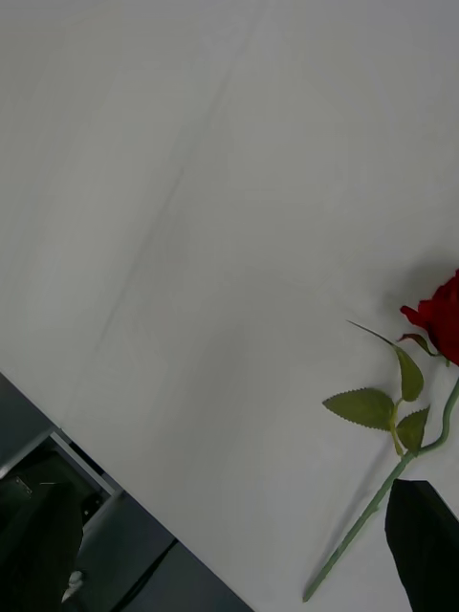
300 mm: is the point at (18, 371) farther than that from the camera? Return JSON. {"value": true}
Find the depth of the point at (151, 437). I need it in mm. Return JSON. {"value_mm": 381}
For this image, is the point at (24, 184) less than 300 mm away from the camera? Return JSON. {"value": false}
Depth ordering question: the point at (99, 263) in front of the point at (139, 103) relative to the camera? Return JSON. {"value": false}
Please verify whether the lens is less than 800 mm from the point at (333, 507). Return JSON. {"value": true}
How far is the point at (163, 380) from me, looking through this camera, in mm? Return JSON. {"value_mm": 359}
